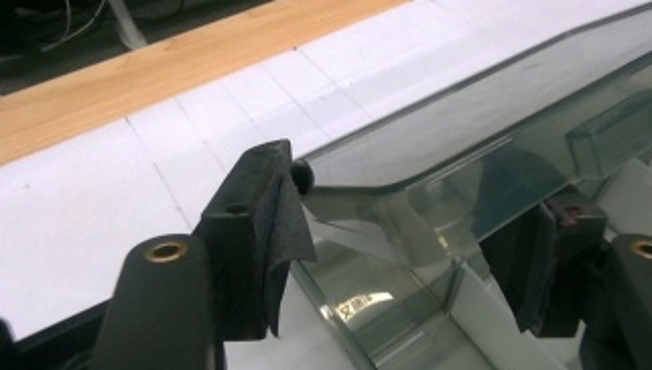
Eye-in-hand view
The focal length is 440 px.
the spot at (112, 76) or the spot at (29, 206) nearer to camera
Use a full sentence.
In this photo, of the spot at (112, 76) and the spot at (29, 206), the one closer to the camera is the spot at (29, 206).

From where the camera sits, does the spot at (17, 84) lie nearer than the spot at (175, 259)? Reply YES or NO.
NO

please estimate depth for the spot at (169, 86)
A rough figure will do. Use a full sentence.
The range from the camera to the spot at (169, 86) is 0.34 m.

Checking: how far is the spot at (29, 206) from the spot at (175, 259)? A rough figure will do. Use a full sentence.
The straight-line distance between the spot at (29, 206) and the spot at (175, 259) is 0.21 m.

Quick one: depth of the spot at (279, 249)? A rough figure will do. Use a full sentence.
The depth of the spot at (279, 249) is 0.10 m.

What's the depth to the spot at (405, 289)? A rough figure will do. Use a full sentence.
The distance between the lens and the spot at (405, 289) is 0.20 m.

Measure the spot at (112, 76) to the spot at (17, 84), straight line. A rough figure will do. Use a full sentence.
The spot at (112, 76) and the spot at (17, 84) are 1.40 m apart.

